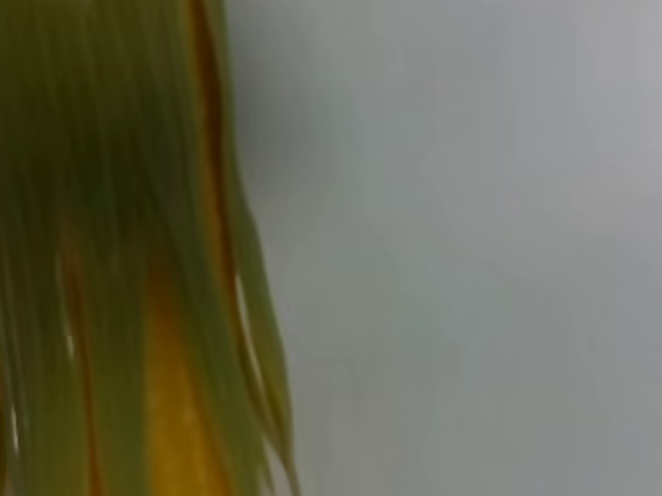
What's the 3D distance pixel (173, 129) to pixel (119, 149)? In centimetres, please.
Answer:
0.8 centimetres
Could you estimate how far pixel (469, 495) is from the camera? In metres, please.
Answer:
0.235 metres
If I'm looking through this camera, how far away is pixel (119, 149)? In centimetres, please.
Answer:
15.9 centimetres
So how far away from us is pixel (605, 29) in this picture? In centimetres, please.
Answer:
20.6 centimetres
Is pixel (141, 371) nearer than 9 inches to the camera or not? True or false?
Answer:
true
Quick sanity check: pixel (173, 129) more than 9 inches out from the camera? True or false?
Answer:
false
